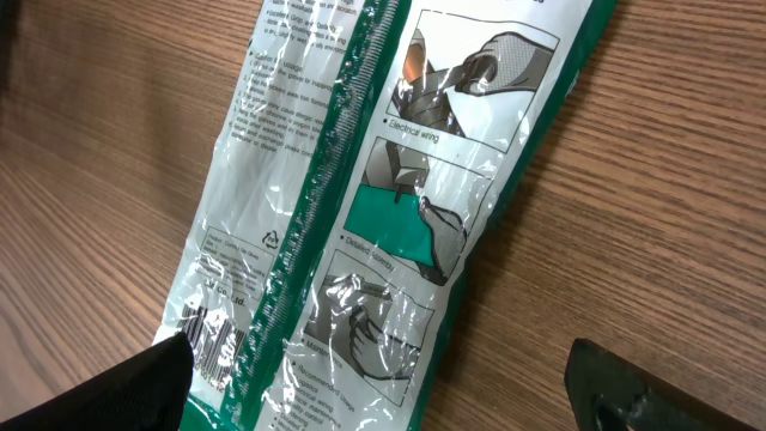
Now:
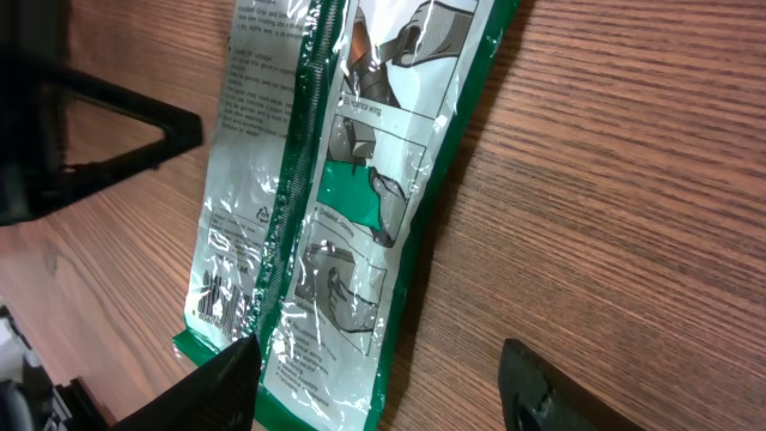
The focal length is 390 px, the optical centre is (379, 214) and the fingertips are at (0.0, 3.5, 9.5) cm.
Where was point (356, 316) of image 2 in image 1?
[389, 361]
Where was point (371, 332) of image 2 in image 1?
[408, 379]
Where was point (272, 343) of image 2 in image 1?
[269, 389]
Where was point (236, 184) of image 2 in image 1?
[241, 203]
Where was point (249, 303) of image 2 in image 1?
[242, 341]
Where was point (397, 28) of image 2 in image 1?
[463, 55]
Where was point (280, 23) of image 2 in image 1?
[318, 34]
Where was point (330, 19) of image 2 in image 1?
[381, 36]
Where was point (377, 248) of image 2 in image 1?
[425, 285]
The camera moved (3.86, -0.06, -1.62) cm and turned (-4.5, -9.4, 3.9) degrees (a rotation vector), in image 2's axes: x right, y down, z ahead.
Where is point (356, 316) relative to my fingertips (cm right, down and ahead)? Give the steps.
Match in image 1: (389, 361)
Lens distortion: small
With the camera's turn undone = (389, 361) rotated by (4.5, 9.4, -3.9) degrees = (462, 326)
Shift in x = 462 - 356 = 106 px
Pixels from centre = 462 - 379 = 83 px
Depth = (focal length × move right - pixels from centre × move ahead) / shift = (390 × 3.86 - 83 × (-1.62)) / 106 = (1505.4 - (-134.46)) / 106 = 1639.86 / 106 = 15.5 cm
Right of the camera = (x - centre x) × depth / focal length = (356 - 379) × 15.5 / 390 = -0.9 cm
Down from the camera = (y - centre y) × depth / focal length = (316 - 214) × 15.5 / 390 = 4.1 cm
Offset = (right, down, depth) - fingertips = (-0.9, 4.1, 15.5) - (0.0, 3.5, 9.5) = (-0.9, 0.6, 6.0) cm
Would the fingertips close on that exact spot? no
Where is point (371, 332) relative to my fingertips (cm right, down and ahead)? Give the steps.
Match in image 1: (408, 379)
Lens distortion: small
With the camera's turn undone = (408, 379) rotated by (4.5, 9.4, -3.9) degrees = (482, 343)
Shift in x = 482 - 371 = 111 px
Pixels from centre = 482 - 379 = 103 px
Depth = (focal length × move right - pixels from centre × move ahead) / shift = (390 × 3.86 - 103 × (-1.62)) / 111 = (1505.4 - (-166.86)) / 111 = 1672.26 / 111 = 15.1 cm
Right of the camera = (x - centre x) × depth / focal length = (371 - 379) × 15.1 / 390 = -0.3 cm
Down from the camera = (y - centre y) × depth / focal length = (332 - 214) × 15.1 / 390 = 4.6 cm
Offset = (right, down, depth) - fingertips = (-0.3, 4.6, 15.1) - (0.0, 3.5, 9.5) = (-0.3, 1.1, 5.6) cm
Would the fingertips close on that exact spot? no
